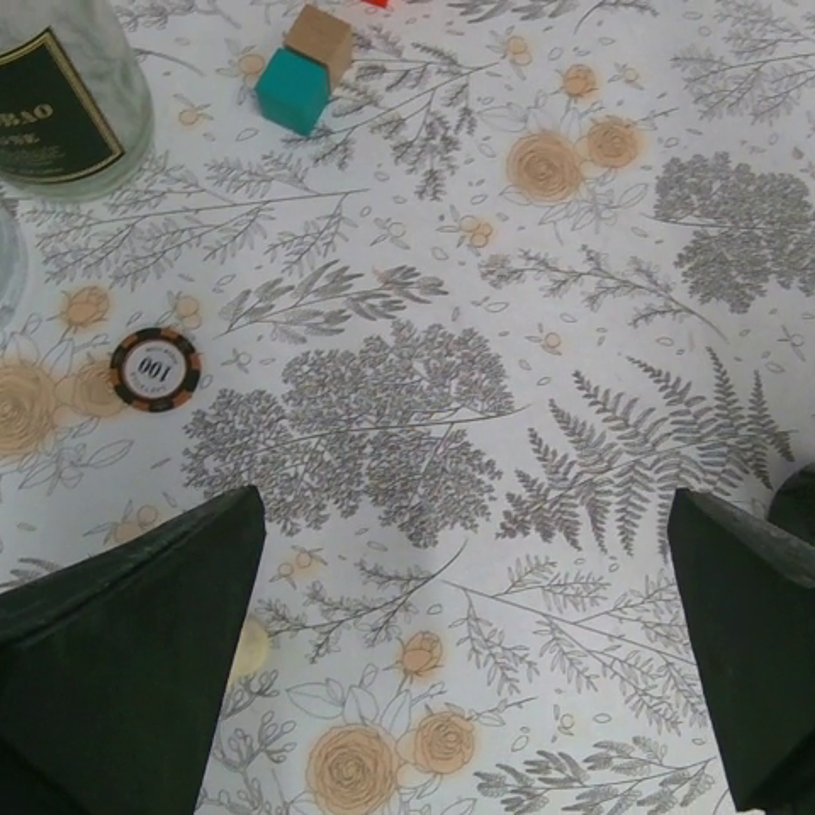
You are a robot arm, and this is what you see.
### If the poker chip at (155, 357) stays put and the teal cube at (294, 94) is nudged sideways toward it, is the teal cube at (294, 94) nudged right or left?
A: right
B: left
B: left

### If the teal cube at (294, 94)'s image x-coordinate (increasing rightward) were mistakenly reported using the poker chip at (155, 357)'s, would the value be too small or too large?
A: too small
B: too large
A: too small

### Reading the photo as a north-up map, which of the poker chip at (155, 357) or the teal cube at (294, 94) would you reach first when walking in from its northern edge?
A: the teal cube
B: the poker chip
A: the teal cube

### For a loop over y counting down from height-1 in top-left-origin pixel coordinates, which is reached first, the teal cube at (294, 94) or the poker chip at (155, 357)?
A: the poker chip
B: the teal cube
A: the poker chip

